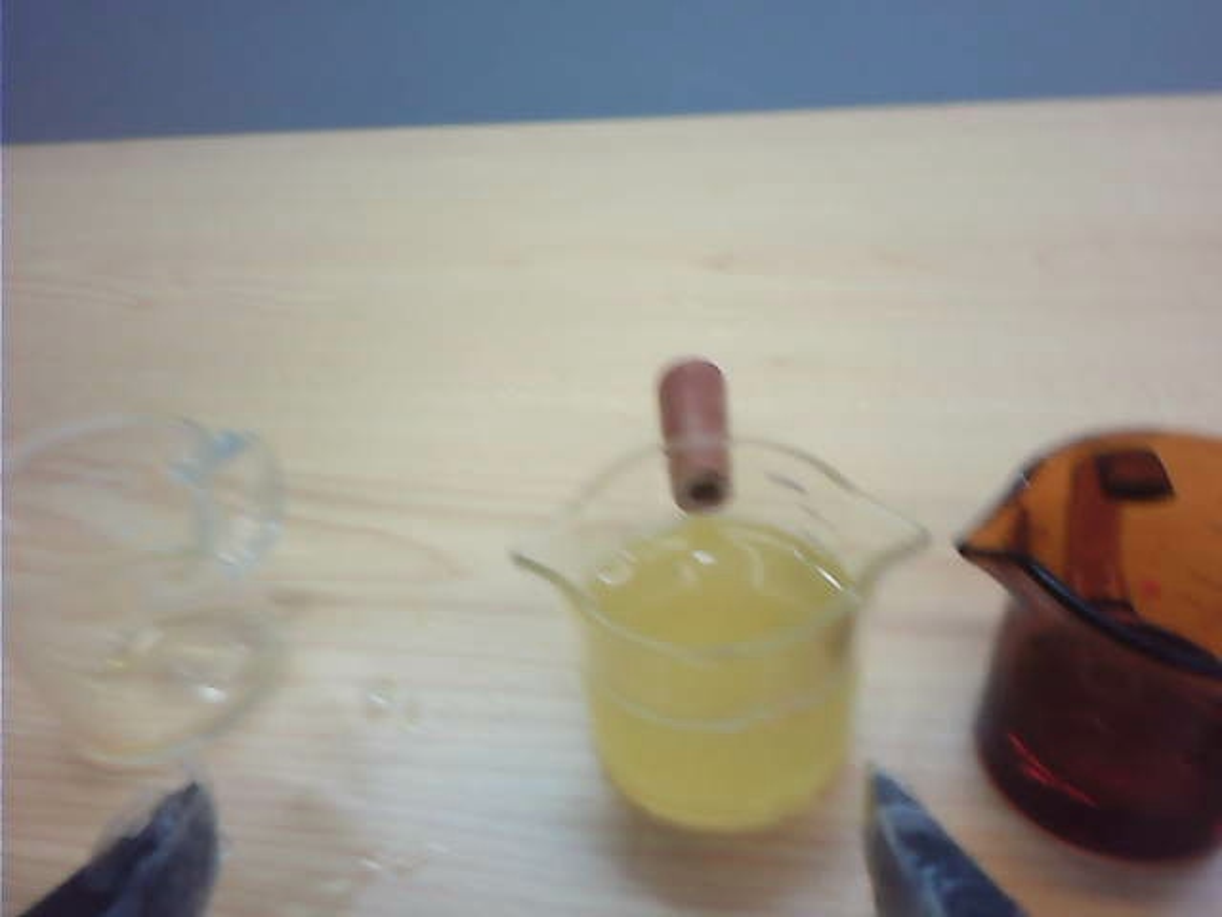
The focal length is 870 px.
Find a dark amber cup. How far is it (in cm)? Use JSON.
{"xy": [1106, 648], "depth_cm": 13.0}
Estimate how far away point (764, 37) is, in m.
0.498
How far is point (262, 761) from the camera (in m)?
0.195
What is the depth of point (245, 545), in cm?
25.5
